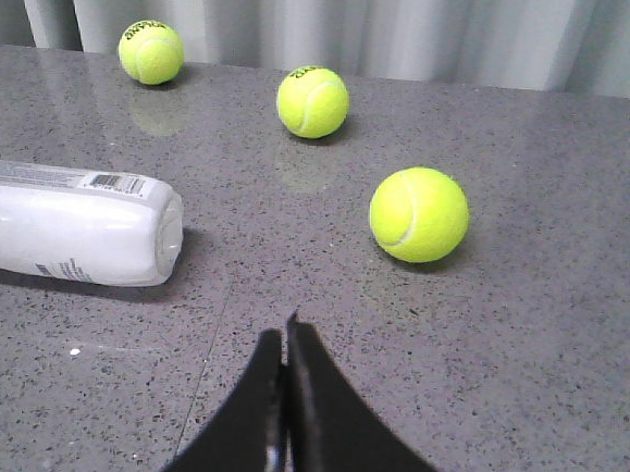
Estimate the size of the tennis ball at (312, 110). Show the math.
Actual size ≈ 6.5 cm
Opposite edges: (312, 65), (312, 137)
Apparent size = 137 - 65 = 72 px
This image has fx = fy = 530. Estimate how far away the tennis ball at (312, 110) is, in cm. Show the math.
Depth = focal length · actual size / apparent size = 530 · 6.5 / 72 = 47.8 cm
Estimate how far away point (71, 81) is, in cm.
60.9
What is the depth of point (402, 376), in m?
0.31
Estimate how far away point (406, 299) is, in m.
0.36
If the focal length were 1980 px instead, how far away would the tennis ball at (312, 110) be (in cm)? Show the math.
Depth = focal length · actual size / apparent size = 1980 · 6.5 / 72 = 178.8 cm
